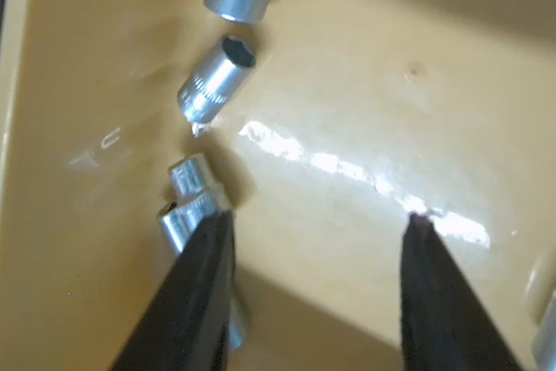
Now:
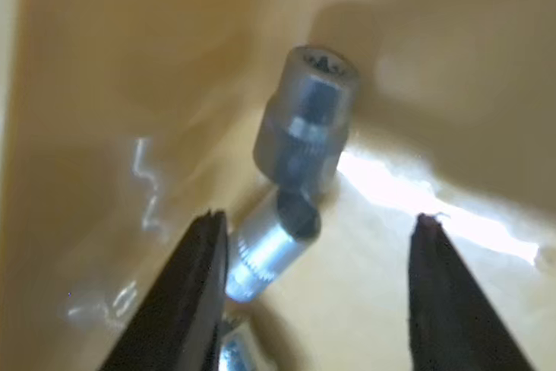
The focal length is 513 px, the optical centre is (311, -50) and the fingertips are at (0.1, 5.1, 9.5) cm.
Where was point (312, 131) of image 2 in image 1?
out of view
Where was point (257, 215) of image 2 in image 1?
[209, 59]
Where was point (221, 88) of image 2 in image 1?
out of view
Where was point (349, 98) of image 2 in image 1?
out of view
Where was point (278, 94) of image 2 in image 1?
out of view
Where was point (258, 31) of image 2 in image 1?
out of view
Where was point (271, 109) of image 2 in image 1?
out of view
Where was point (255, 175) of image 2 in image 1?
[206, 27]
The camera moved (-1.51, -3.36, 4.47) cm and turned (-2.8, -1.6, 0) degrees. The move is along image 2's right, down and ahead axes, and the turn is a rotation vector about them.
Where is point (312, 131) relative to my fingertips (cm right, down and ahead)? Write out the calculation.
Same point in image 1: out of view, so can't triangulate
Depth ≈ 10.2 cm
Right of the camera ≈ 0.0 cm
Down from the camera ≈ 3.3 cm
Offset = (right, down, depth) - fingertips = (0.0, 3.3, 10.2) - (0.1, 5.1, 9.5) = (-0.1, -1.8, 0.7) cm
Between the fingers? maybe
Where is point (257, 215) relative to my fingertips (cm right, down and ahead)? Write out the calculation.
Same point in image 1: (209, 59)
Lens distortion: small
Corrected for the turn = (209, 59) rotated by (2.8, 1.6, 0) degrees = (225, 33)
Disparity in y = 33 - 215 = -182 px
Pixels from centre = 33 - (-50) = 83 px
Depth = (focal length × move down - pixels from centre × move ahead) / disparity = (513 × (-3.36) - 83 × 4.47) / (-182) = (-1723.68 - 371.01) / (-182) = -2094.69 / (-182) = 11.5 cm
Right of the camera ≈ -1.2 cm
Down from the camera ≈ 5.5 cm
Offset = (right, down, depth) - fingertips = (-1.2, 5.5, 11.5) - (0.1, 5.1, 9.5) = (-1.3, 0.4, 2.0) cm
Between the fingers? no
